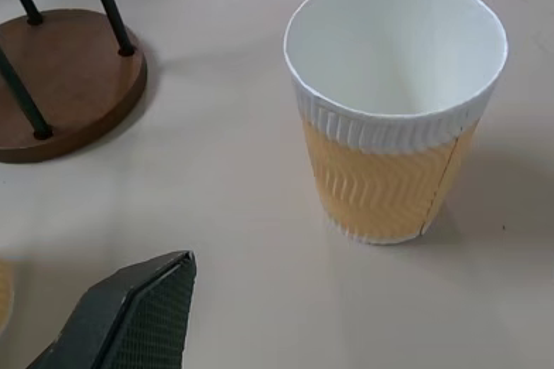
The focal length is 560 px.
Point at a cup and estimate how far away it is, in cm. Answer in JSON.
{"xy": [396, 55], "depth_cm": 21.8}
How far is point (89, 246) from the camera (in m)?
0.231
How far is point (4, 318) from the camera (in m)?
0.212
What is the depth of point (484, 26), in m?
0.189
